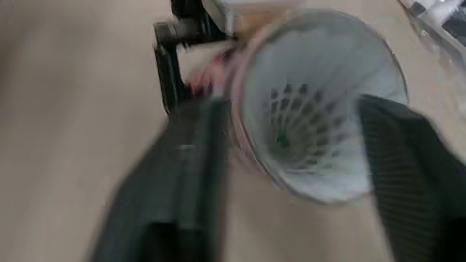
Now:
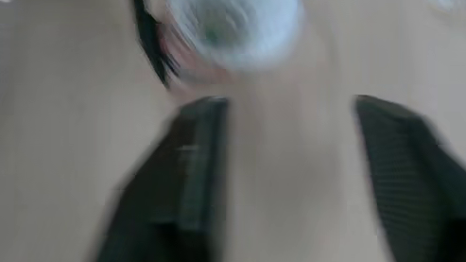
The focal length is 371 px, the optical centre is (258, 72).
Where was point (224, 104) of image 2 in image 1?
on the gripper
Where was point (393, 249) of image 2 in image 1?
on the gripper
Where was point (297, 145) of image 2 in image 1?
out of view
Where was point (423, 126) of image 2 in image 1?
on the gripper
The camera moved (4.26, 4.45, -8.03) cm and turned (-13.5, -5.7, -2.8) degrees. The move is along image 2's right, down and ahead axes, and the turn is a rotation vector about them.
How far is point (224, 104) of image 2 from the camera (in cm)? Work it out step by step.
Match in image 1: it moves with the camera, so can't triangulate
Estimated depth: about 8.8 cm
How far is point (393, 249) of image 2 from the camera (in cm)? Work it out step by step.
Match in image 1: it moves with the camera, so can't triangulate
Estimated depth: about 8.0 cm
